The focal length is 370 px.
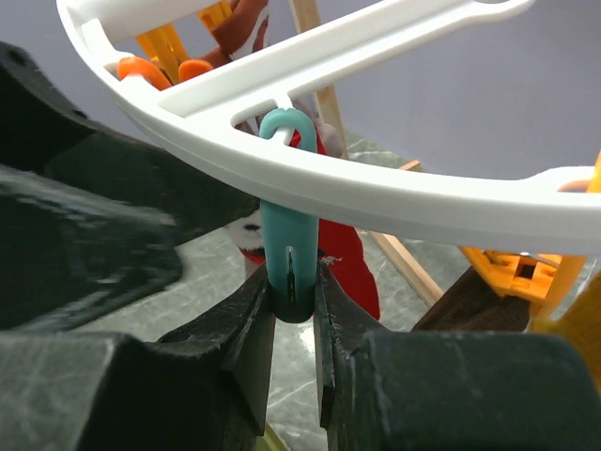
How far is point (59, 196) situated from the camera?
64 mm

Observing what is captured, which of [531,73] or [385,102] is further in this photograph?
[385,102]

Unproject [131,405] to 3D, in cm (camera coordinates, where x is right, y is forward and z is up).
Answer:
(-1.8, 3.7, -1.9)

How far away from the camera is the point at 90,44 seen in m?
0.111

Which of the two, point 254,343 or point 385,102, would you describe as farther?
point 385,102

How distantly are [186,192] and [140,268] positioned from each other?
7.5 centimetres

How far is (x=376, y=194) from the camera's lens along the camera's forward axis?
7.3cm

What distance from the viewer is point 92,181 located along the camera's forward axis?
0.450 feet

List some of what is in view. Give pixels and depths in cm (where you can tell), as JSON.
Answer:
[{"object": "teal clip", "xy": [287, 246], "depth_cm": 10.6}, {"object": "ring", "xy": [376, 193]}, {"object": "red sock", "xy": [346, 258]}]

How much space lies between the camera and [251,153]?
0.256 feet

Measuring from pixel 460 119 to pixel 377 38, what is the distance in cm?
48.0

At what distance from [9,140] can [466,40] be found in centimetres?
47.3

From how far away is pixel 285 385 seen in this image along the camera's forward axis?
1.561 ft

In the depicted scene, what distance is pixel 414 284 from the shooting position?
0.500 meters

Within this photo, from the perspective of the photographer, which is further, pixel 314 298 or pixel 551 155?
pixel 551 155

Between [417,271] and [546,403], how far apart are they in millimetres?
464

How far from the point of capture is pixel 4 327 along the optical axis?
68mm

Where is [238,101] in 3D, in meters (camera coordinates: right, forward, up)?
(-0.017, 0.091, 0.030)
